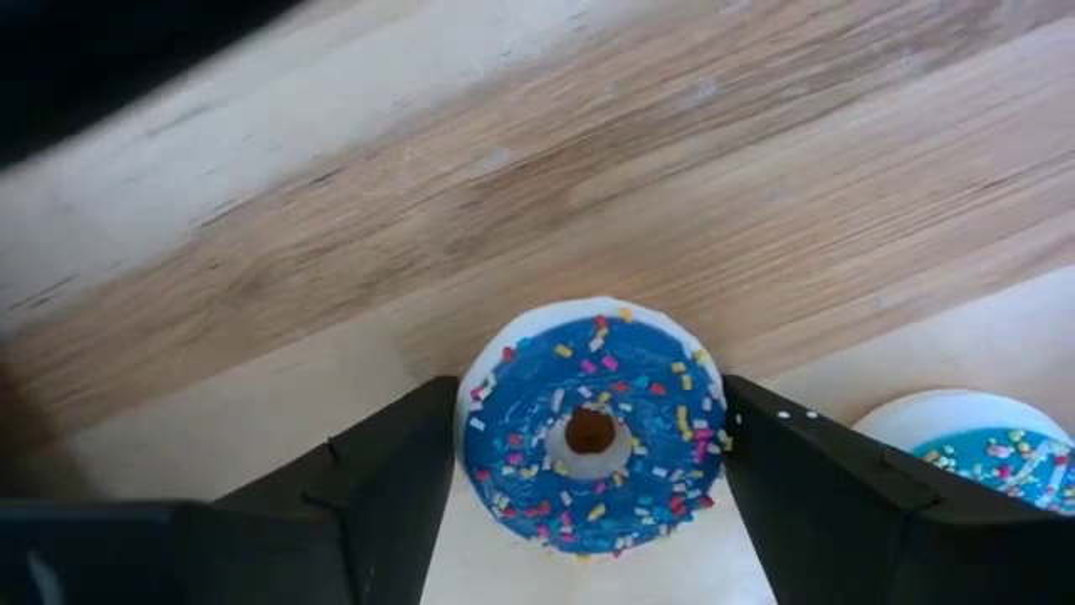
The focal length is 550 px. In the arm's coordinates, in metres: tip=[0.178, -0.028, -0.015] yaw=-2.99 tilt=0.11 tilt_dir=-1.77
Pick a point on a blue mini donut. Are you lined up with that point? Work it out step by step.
Blue mini donut: at (592, 431)
Going straight down, the gripper lands at: (592, 404)
Error right in the picture ≈ -0.001 m
Error up in the picture ≈ -0.001 m
Picture right, in the arm's axes = (cos(yaw), sin(yaw)) = (cos(-2.99), sin(-2.99)) = (-0.989, -0.151)
Picture up, in the arm's axes = (-sin(yaw), cos(yaw)) = (0.151, -0.989)
Move = error right * picture right + error up * picture up = -0.001 * (-0.989, -0.151) + (-0.001) * (0.151, -0.989) = (0.001, 0.001) m
Target = tip + move = (0.178, -0.028) + (0.001, 0.001) = (0.179, -0.027) m
Distance to move = sqrt(0.001^2 + 0.001^2) = 0.001 m
Lined up (within 0.02 m)? 0.001 < 0.02, so yes
